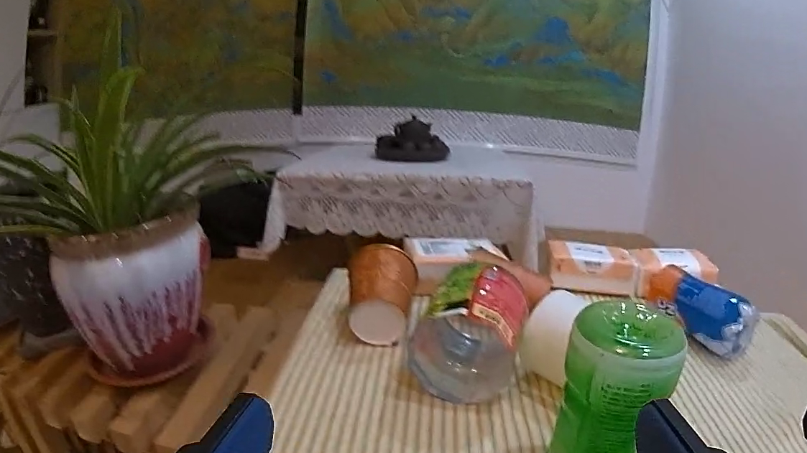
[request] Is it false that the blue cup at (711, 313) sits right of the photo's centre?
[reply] no
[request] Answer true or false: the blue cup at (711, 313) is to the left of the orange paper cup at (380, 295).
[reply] false
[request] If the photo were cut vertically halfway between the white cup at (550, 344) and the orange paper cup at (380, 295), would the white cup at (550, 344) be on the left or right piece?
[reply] right
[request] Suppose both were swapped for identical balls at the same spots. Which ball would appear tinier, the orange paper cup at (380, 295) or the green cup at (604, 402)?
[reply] the orange paper cup
